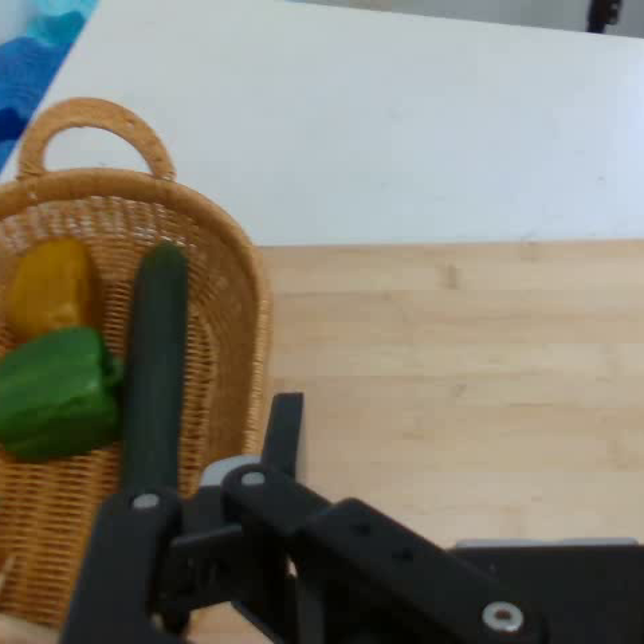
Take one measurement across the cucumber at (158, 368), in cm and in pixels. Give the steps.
Real size ≈ 3.6 cm
Endpoints: (126, 366), (182, 370)
Size in the image = √((182 − 126)² + (370 − 366)²) = 56 px
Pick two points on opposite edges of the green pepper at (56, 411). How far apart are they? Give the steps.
Real size ≈ 7.7 cm
Endpoints: (40, 337), (66, 455)
Size in the image = √((66 − 40)² + (455 − 337)²) = 121 px
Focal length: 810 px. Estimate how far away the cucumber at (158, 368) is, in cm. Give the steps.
Depth = focal length × real size ÷ size in the image = 810 × 3.6 ÷ 56 = 52.1 cm
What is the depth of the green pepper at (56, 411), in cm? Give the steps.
Depth = focal length × real size ÷ size in the image = 810 × 7.7 ÷ 121 = 51.5 cm
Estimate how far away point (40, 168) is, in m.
0.57
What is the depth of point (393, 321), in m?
0.59
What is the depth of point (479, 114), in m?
0.73
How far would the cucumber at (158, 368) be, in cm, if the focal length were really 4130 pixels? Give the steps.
Depth = focal length × real size ÷ size in the image = 4130 × 3.6 ÷ 56 = 265.5 cm
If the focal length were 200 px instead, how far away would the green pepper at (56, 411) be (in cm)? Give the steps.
Depth = focal length × real size ÷ size in the image = 200 × 7.7 ÷ 121 = 12.7 cm
